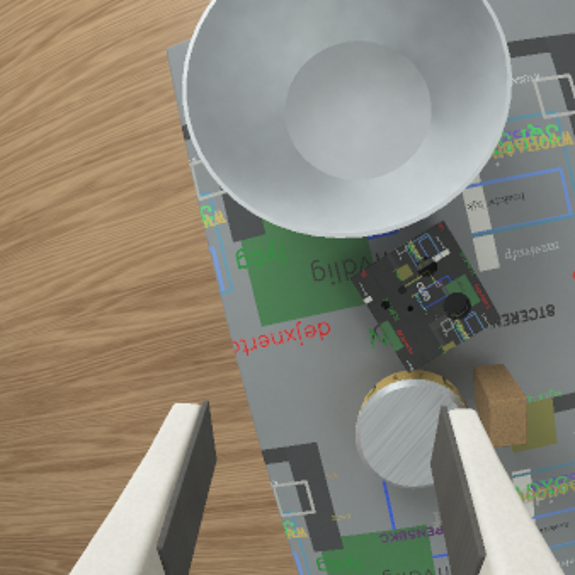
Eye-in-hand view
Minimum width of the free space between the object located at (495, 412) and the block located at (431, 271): 1 inch
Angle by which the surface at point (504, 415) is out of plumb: 90 degrees
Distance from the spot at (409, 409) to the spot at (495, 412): 3 inches
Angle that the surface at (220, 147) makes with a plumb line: 13 degrees
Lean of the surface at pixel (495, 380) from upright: 0 degrees
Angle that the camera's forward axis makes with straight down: 14 degrees
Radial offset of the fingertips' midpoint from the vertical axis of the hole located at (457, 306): 2 inches
